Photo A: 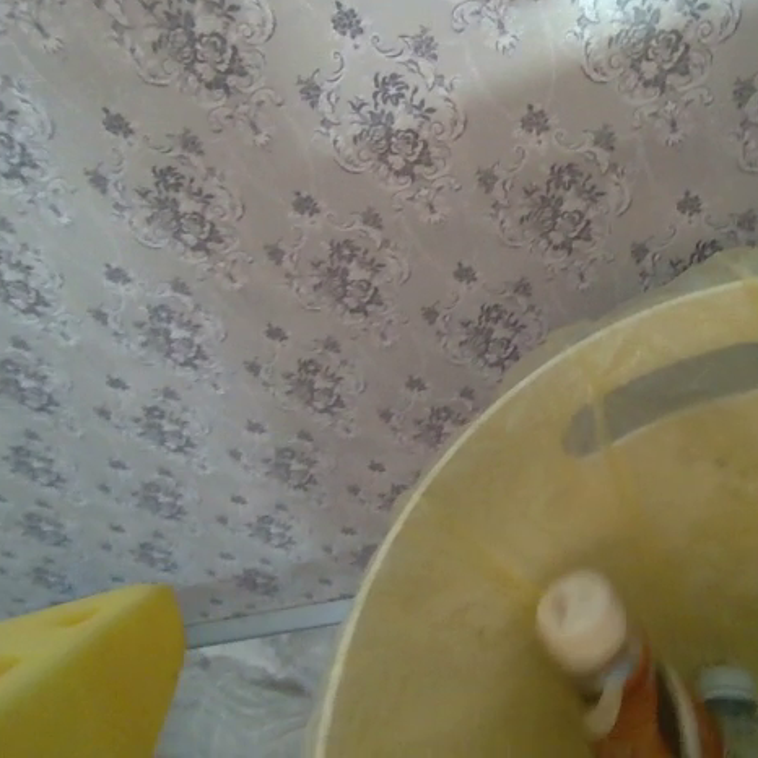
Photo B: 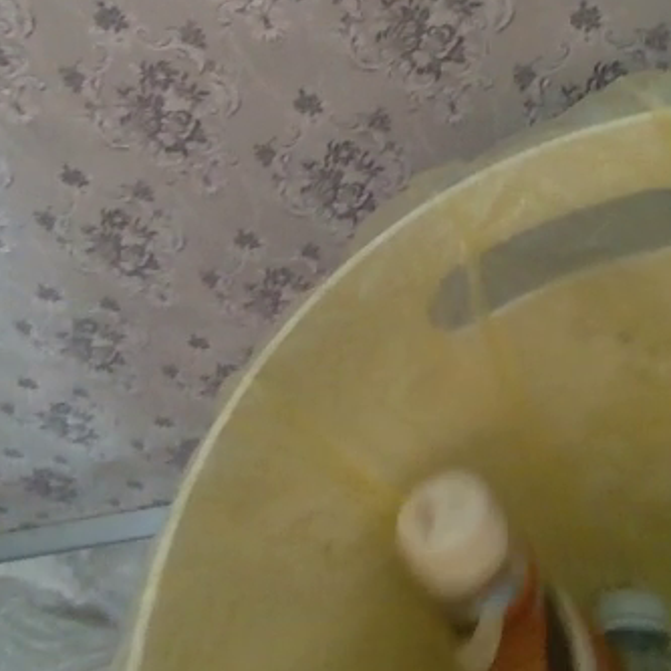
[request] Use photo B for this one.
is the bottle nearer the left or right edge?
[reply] Right.
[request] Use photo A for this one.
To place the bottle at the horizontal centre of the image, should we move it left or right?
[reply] Left.
